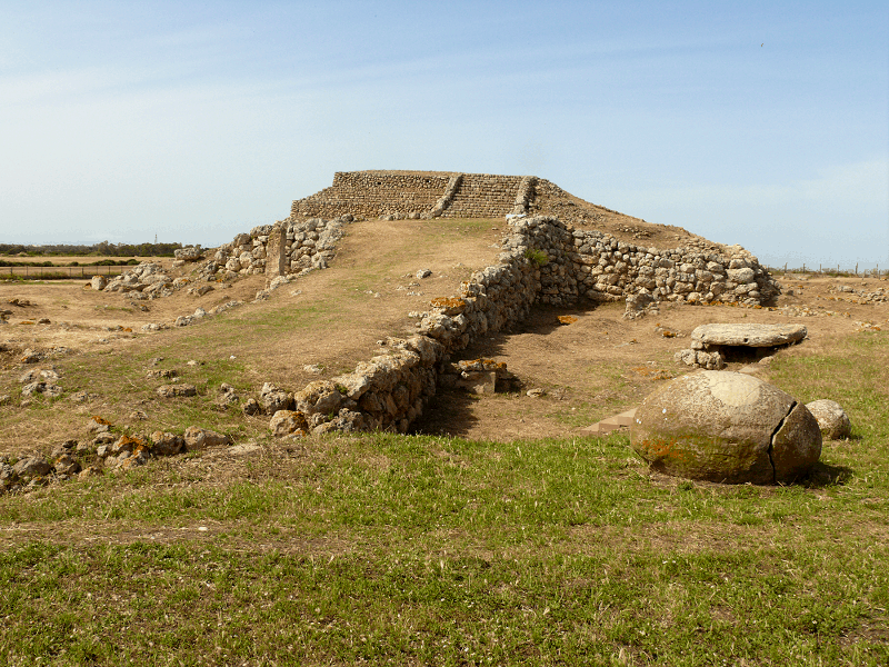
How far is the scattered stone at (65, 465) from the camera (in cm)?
853.1
